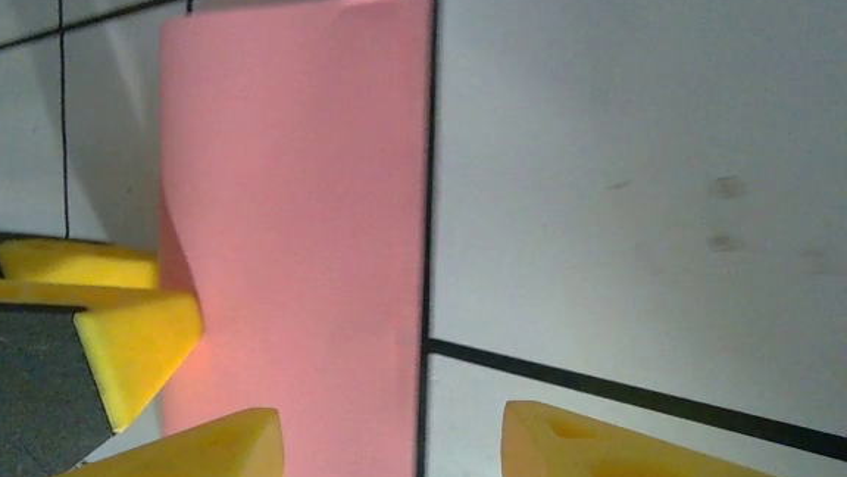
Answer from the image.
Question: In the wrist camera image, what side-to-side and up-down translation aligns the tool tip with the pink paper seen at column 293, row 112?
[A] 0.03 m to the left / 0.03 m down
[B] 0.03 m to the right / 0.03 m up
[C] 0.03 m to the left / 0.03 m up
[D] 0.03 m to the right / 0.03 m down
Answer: [C] 0.03 m to the left / 0.03 m up

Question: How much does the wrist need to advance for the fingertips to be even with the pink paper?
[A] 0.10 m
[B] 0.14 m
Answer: [A] 0.10 m

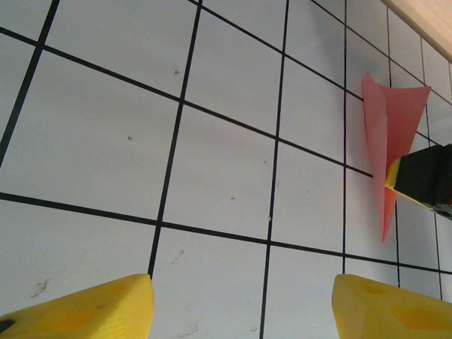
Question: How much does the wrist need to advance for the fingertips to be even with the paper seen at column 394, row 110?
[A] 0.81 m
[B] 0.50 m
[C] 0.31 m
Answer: [C] 0.31 m

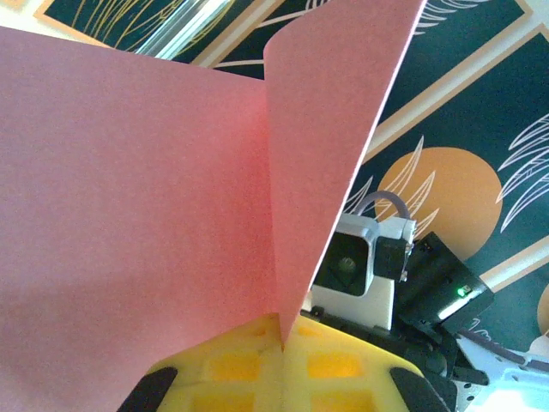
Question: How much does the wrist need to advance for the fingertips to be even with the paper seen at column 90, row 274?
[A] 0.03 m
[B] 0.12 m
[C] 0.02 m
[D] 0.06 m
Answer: [A] 0.03 m

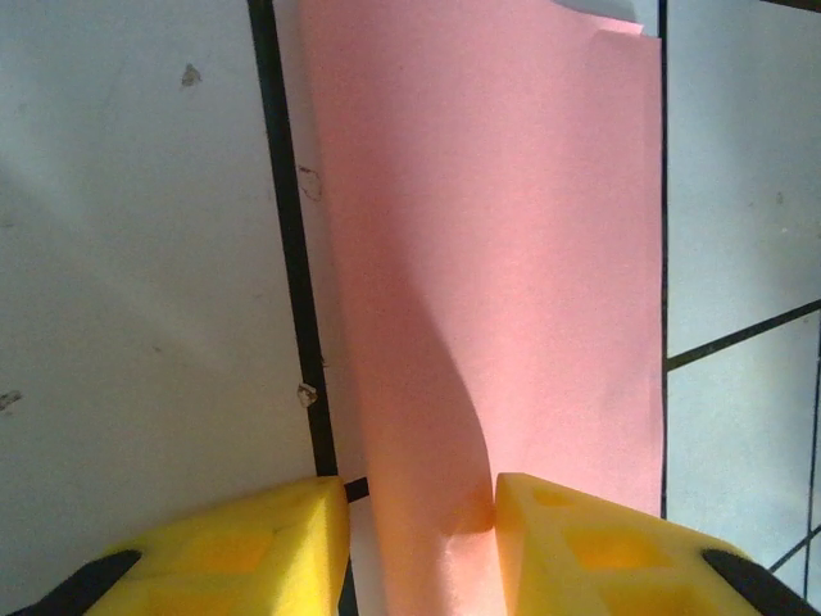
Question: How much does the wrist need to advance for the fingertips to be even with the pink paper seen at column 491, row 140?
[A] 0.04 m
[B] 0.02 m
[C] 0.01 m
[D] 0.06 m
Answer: [A] 0.04 m

